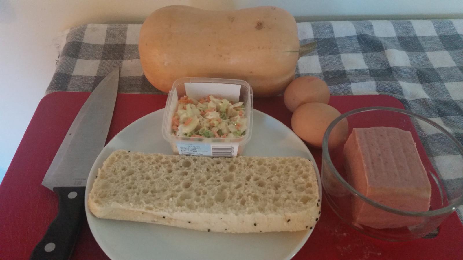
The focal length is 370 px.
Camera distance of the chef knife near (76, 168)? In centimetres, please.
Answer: Around 38.4 cm.
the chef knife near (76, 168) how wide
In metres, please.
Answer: About 0.039 m.
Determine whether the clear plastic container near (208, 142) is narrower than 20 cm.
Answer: Yes
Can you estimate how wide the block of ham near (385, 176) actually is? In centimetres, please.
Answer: Roughly 6.5 cm.
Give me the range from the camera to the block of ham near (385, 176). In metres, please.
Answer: Roughly 0.324 m from the viewpoint.
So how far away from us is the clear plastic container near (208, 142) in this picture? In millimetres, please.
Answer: It's 369 mm away.
